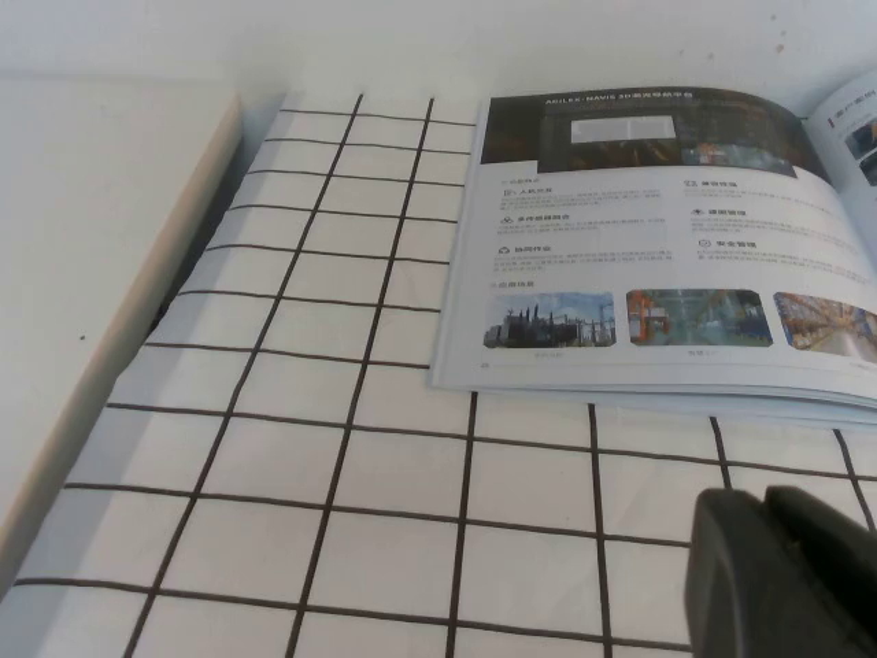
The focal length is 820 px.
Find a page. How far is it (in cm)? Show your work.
Position in the image: (659, 239)
Edges: (458, 235), (860, 244)
Apparent span = sqrt((860 - 458)^2 + (244 - 235)^2) = 402 px
Physical span ≈ 20.3 cm
Depth = focal length * physical span / apparent span = 820 * 20.3 / 402 = 41.4 cm
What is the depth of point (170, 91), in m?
0.581
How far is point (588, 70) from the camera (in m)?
0.554
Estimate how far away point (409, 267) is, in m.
0.422
